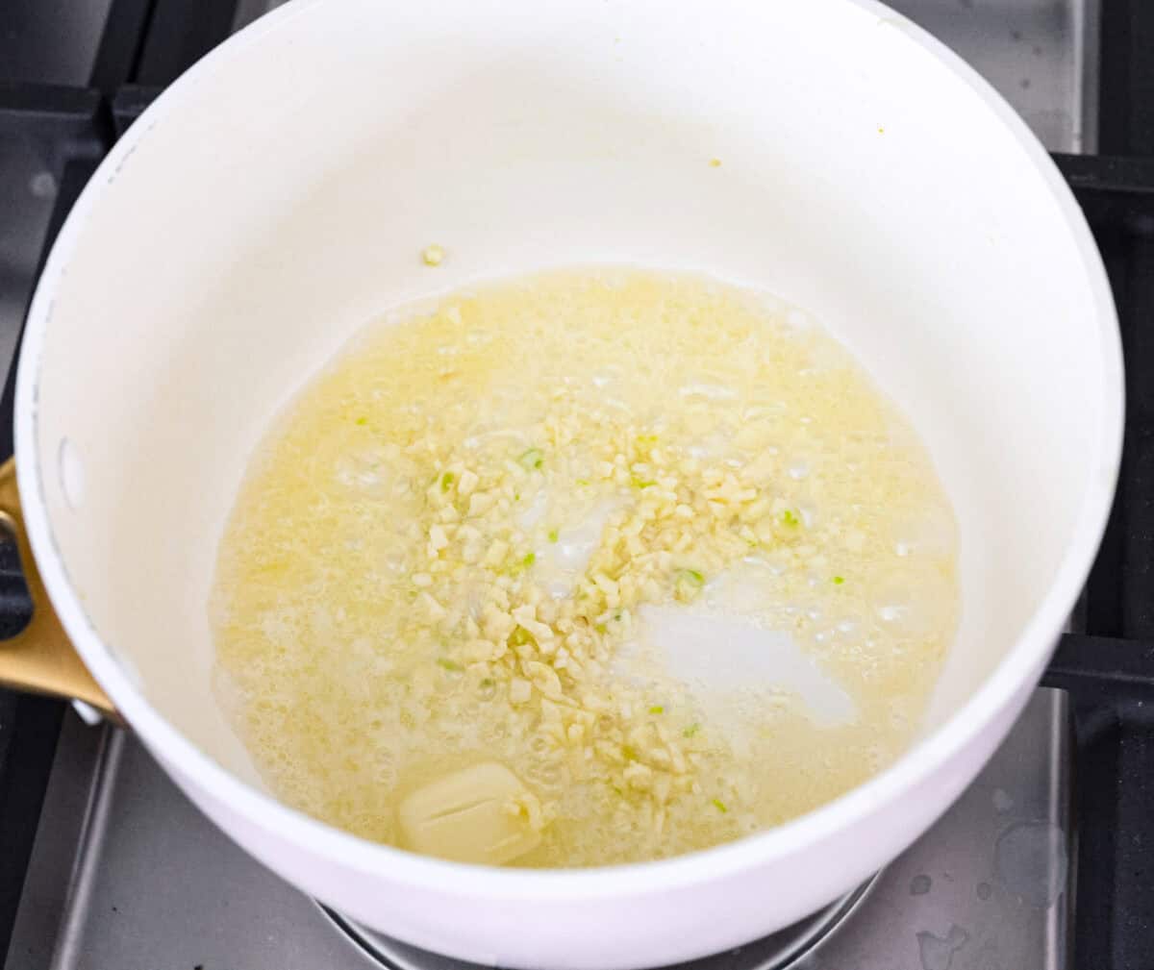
### The melted butter at (582, 571): how wide? Give it in mm.
163 mm

### What's the water droplet on stove at (1033, 861)'s width? Give it in mm.
18 mm

### Along its longest axis, how long is the butter pat at (472, 817)? Give it in mm.
27 mm

### In this picture, how far from the camera is the water droplet on stove at (1033, 861)? Give it in mm.
431 mm

